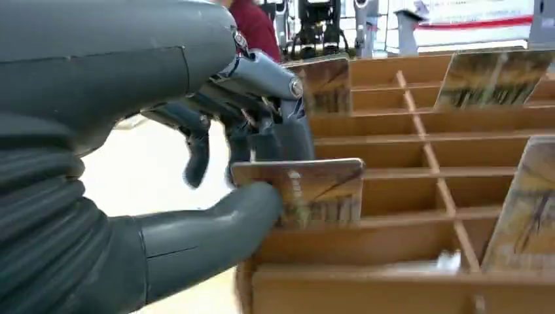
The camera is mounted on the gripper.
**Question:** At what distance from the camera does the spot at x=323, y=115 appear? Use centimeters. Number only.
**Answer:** 20.4

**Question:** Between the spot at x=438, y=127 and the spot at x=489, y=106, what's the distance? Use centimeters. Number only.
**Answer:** 3.5

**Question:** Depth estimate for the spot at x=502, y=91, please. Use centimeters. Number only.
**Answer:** 18.2

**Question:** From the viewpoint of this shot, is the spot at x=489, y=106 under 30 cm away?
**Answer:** Yes

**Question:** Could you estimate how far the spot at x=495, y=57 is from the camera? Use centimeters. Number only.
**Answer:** 16.8

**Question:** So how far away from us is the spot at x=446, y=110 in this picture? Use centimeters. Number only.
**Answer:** 19.3

